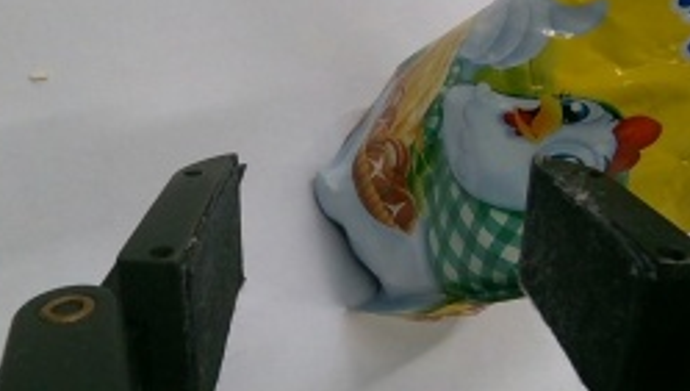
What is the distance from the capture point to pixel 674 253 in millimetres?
74

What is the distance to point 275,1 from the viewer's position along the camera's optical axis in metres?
0.220

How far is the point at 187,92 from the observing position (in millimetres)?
190

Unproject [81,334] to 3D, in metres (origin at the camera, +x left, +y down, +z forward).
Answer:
(0.029, 0.015, 0.066)

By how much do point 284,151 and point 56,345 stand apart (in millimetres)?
139

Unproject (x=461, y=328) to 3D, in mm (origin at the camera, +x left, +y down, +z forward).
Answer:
(-39, 45, 206)

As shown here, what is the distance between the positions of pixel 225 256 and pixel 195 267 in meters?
0.019

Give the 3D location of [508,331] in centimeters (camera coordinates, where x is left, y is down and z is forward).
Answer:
(-5.8, 4.8, 21.6)

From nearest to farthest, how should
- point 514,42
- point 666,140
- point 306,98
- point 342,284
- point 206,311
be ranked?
point 206,311, point 666,140, point 514,42, point 342,284, point 306,98

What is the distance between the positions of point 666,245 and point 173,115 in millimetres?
147

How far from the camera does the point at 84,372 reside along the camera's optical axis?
0.060m

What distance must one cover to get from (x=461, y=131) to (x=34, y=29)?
0.127 m

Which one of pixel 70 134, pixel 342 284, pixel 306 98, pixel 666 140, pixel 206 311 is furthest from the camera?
pixel 306 98

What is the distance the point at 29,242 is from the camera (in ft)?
0.505

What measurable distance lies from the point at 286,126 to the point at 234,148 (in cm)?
2.2

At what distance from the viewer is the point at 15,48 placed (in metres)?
0.169

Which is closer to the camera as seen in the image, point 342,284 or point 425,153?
point 425,153

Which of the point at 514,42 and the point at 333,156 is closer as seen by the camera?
the point at 514,42

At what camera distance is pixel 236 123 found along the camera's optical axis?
0.638ft

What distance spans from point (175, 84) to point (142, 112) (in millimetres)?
15

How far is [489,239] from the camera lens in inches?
5.46

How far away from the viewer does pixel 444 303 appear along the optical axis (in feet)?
0.505

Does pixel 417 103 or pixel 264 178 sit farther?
pixel 264 178
